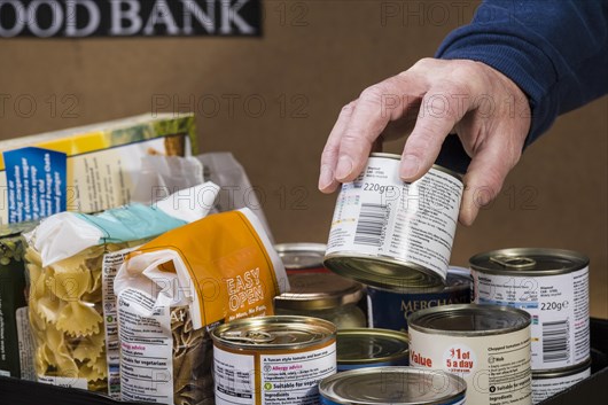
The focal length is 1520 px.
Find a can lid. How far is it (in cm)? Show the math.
Pixel: (391, 387)
Endpoints: (319, 388), (466, 387)
Size in the image = √((466 - 319)² + (388 - 387)²) = 147 px
Real size ≈ 8.6 cm
Distance from the camera = focal length × real size / size in the image = 1520 × 8.6 / 147 = 88.9 cm
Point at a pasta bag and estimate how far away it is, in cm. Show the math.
Pixel: (83, 281)
Endpoints: (37, 378), (207, 182)
Size in the image = √((207 - 37)² + (378 - 182)²) = 259 px
Real size ≈ 17.0 cm
Distance from the camera = focal length × real size / size in the image = 1520 × 17.0 / 259 = 99.8 cm
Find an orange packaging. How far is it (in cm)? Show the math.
Pixel: (189, 303)
Endpoints: (125, 399), (251, 213)
Size in the image = √((251 - 125)² + (399 - 213)²) = 225 px
Real size ≈ 14.2 cm
Distance from the camera = focal length × real size / size in the image = 1520 × 14.2 / 225 = 95.9 cm
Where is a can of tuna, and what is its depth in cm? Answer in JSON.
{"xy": [395, 402], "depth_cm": 85.3}
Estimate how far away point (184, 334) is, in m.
0.952
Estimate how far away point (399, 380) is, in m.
0.898
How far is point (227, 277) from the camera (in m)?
0.976
